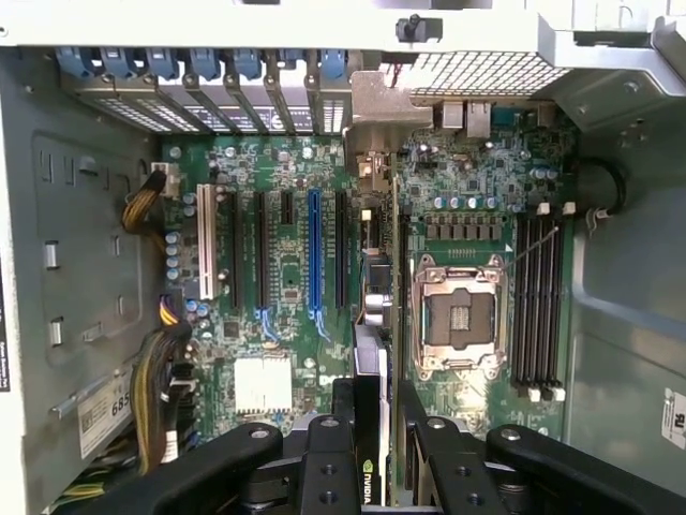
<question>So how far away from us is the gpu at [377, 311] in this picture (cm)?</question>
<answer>Its depth is about 16.7cm.</answer>
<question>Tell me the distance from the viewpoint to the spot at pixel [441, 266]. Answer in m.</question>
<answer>The camera is 0.333m from the spot at pixel [441, 266].</answer>
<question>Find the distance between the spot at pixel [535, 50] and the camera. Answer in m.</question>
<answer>The depth is 0.175m.</answer>
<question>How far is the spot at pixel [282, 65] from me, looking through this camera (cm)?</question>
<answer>21.1cm, roughly.</answer>
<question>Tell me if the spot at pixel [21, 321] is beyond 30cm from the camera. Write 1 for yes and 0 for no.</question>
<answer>0</answer>
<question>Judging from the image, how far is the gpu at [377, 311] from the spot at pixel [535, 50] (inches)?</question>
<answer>Straight line: 5.0in.</answer>
